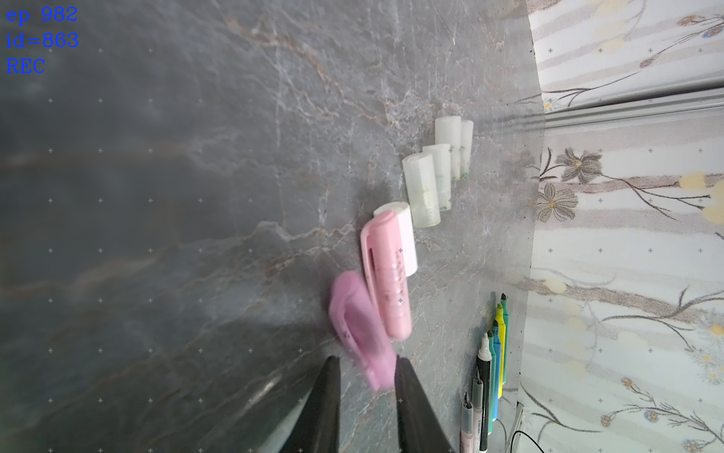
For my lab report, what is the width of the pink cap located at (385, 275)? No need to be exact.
2 cm
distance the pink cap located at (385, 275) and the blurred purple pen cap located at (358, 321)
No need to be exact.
2 cm
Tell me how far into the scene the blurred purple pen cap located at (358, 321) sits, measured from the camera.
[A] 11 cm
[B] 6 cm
[A]
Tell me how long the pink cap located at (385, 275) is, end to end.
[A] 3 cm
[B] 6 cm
[B]
